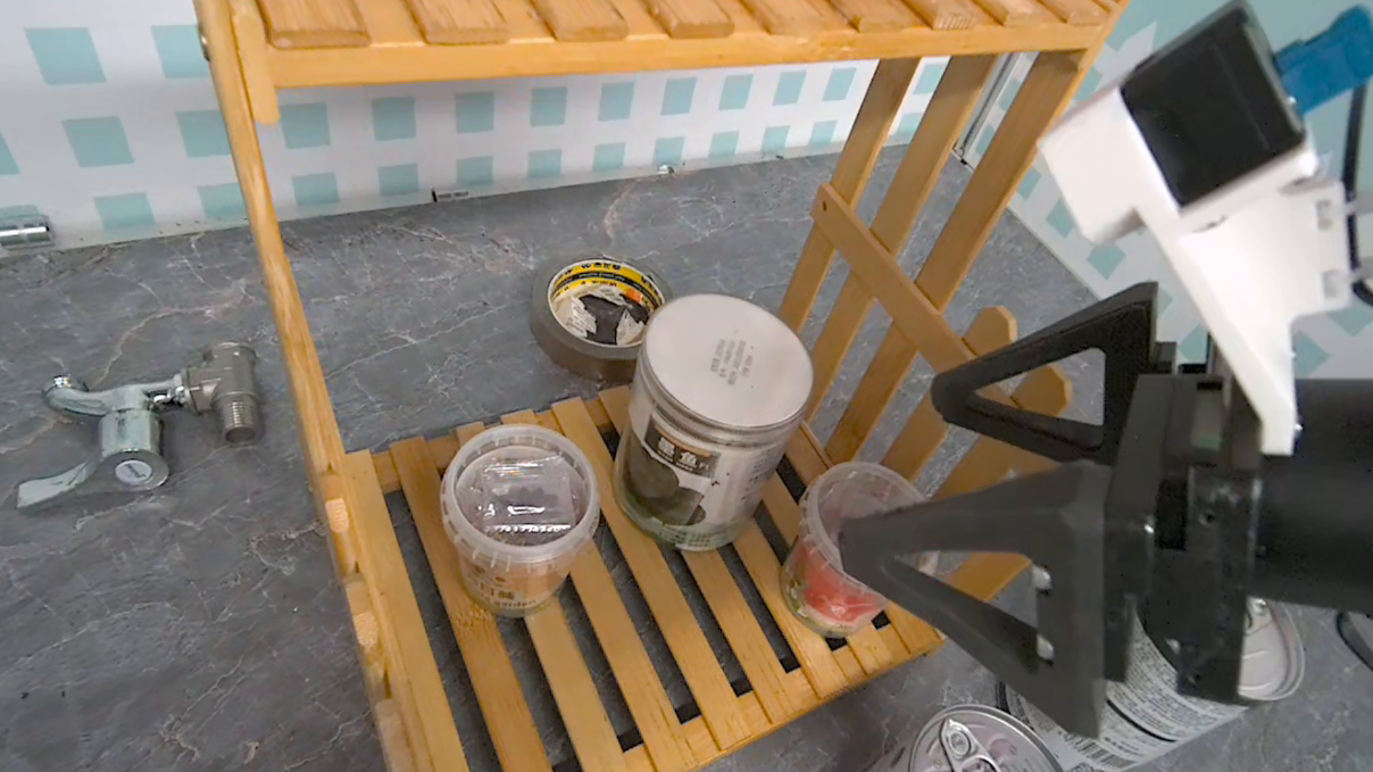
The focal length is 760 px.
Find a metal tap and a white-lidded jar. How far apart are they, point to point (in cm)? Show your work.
Metal tap: pixel (126, 465), depth ≈ 37.2 cm
White-lidded jar: pixel (725, 365), depth ≈ 35.9 cm
Difference in the image plane ≈ 29.6 cm
Depth difference = 37.2 - 35.9 = 1.3 cm
Straight-line distance = √(difference in the image plane² + depth difference²) = √(29.6² + 1.3²) = 29.6 cm
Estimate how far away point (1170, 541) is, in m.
0.181
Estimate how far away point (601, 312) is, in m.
0.529
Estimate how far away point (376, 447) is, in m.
0.433
